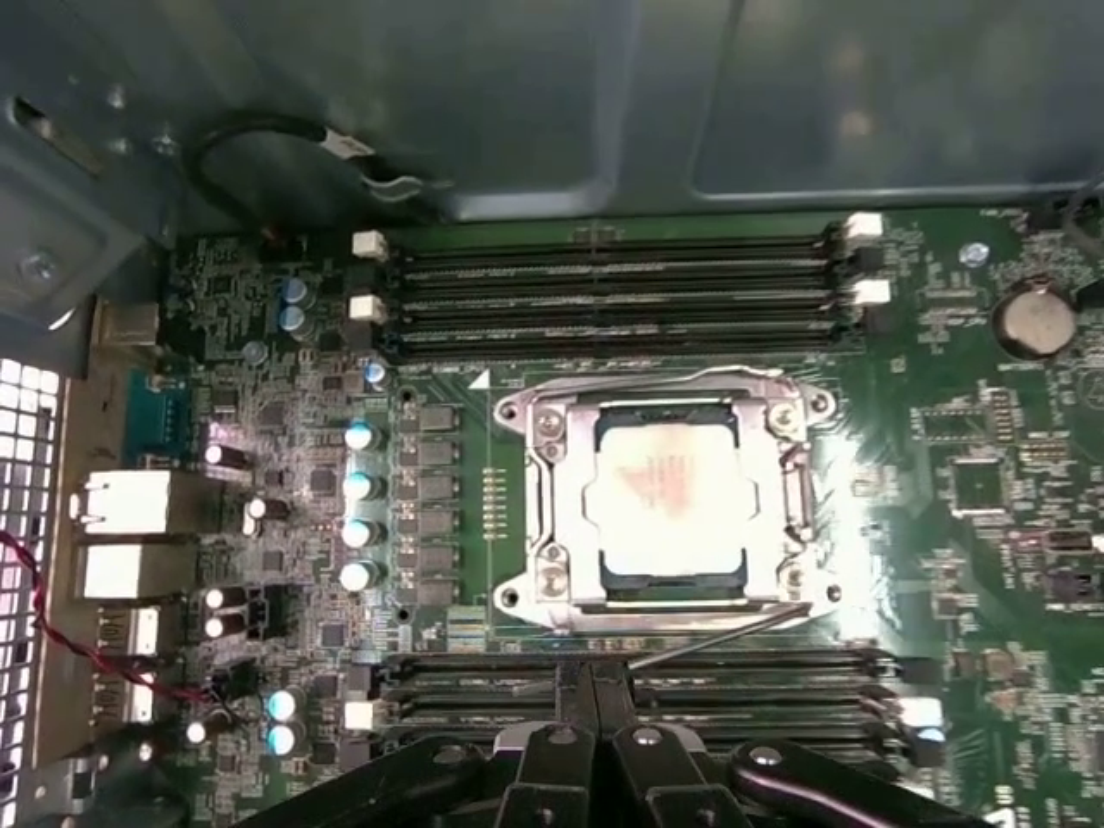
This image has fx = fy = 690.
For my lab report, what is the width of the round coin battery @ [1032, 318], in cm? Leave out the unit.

2.2

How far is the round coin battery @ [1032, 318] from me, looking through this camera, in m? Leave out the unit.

0.205

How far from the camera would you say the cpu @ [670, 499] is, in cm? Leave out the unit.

19.9

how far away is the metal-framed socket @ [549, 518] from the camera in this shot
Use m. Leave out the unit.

0.202

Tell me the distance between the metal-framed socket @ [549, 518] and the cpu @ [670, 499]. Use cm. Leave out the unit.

3.6

